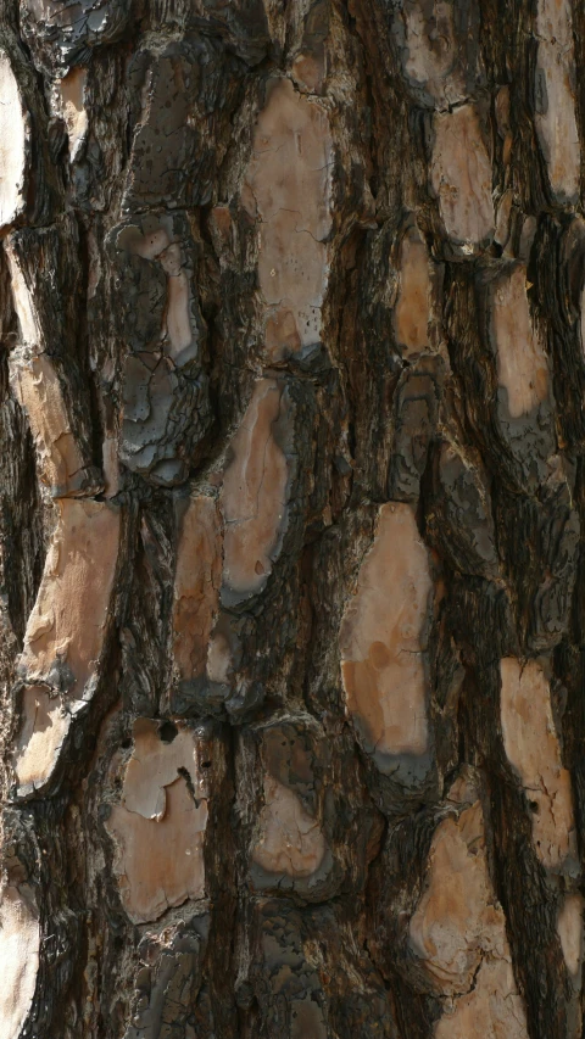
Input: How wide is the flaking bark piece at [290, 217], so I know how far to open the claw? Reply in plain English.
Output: The breadth of the flaking bark piece at [290, 217] is about 3.8 cm.
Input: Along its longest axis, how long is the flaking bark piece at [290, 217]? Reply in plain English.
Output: Taking its longest dimension, the flaking bark piece at [290, 217] measures about 13.0 cm.
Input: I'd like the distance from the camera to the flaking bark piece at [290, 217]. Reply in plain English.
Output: Along the camera's viewing axis, the flaking bark piece at [290, 217] is 78.0 cm out.
